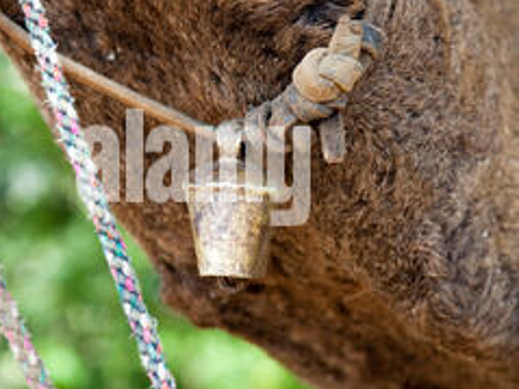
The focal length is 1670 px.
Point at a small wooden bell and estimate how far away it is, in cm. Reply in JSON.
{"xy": [231, 222], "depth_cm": 92.0}
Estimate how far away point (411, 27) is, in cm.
98.6
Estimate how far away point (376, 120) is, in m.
0.983
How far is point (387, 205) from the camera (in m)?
1.000
